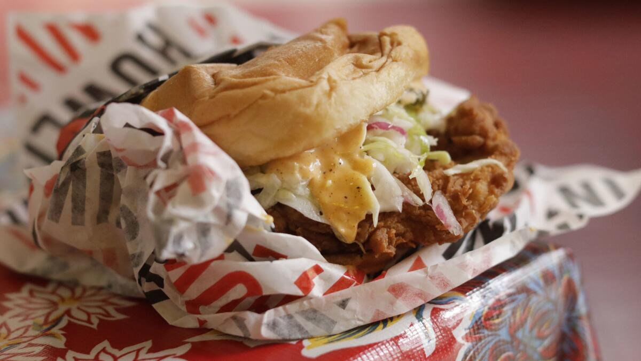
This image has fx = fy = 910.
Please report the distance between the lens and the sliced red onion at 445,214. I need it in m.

0.342m

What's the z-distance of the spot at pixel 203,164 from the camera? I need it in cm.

29.2cm

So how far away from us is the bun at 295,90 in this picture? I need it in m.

0.318m

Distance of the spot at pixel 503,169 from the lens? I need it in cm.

36.4cm

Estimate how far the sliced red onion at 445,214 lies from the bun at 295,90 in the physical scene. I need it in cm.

7.5cm

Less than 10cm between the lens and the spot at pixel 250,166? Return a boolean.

false

